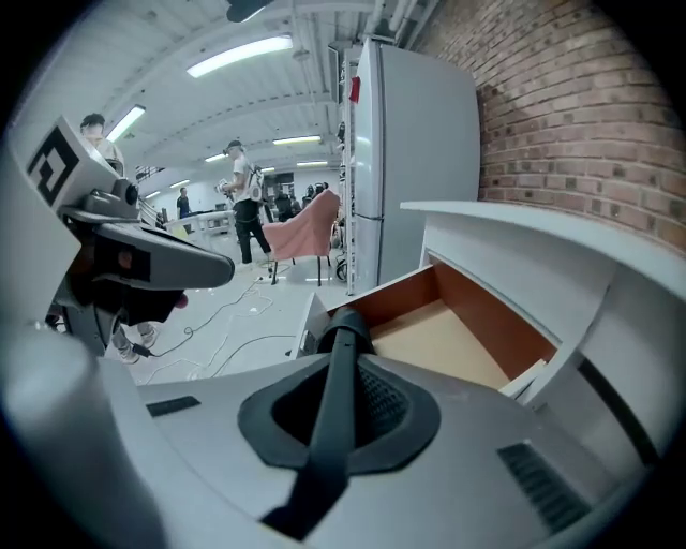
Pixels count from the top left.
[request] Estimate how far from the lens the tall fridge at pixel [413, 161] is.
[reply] 538 millimeters
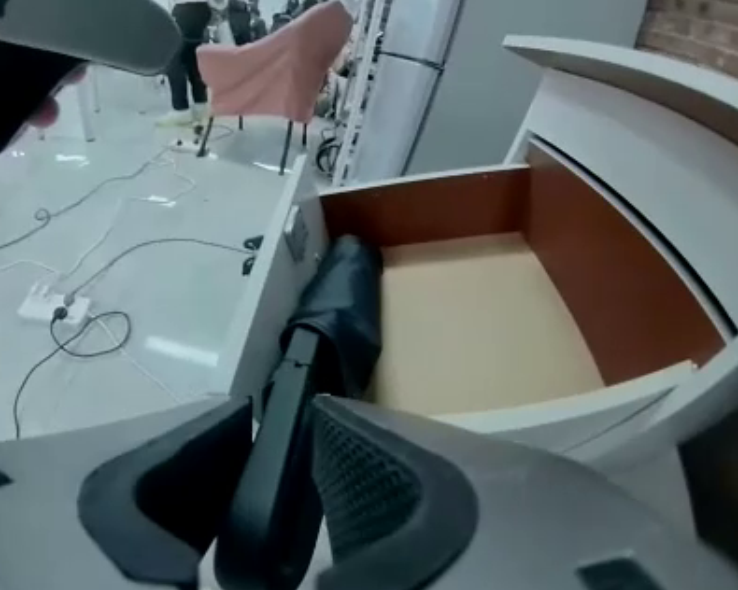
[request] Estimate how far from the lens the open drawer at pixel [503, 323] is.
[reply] 305 millimeters
